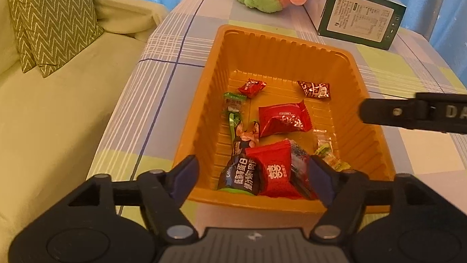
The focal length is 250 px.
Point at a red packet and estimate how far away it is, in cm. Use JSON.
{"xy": [291, 117], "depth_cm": 30.1}
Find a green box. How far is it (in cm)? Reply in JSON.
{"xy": [364, 15], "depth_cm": 51.6}
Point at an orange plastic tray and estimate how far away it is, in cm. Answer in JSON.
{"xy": [242, 53], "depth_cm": 38.8}
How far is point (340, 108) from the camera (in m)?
0.35
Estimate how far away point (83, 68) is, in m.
0.82
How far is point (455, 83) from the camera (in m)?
0.55
